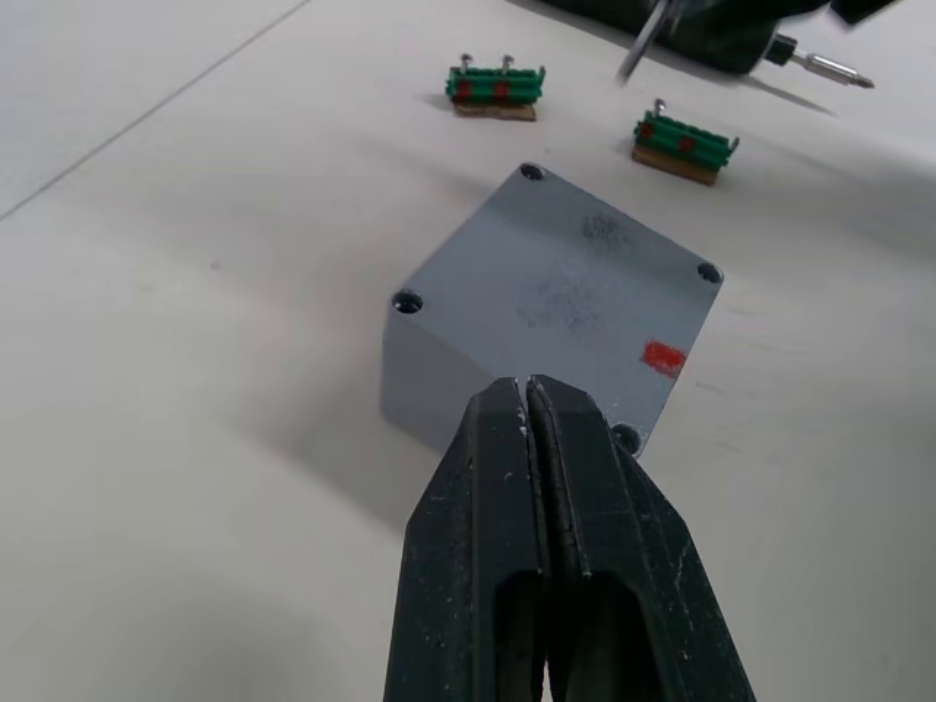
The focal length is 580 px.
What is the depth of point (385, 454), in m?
0.177
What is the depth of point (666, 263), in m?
0.171
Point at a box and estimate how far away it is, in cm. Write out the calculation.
Pixel: (438, 383)
Edge pixels: (418, 267), (662, 408)
Size in the image = √((662 − 418)² + (408 − 267)²) = 282 px
Actual size ≈ 7.2 cm
Distance = focal length × actual size ÷ size in the image = 580 × 7.2 ÷ 282 = 14.8 cm
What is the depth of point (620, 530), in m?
0.061
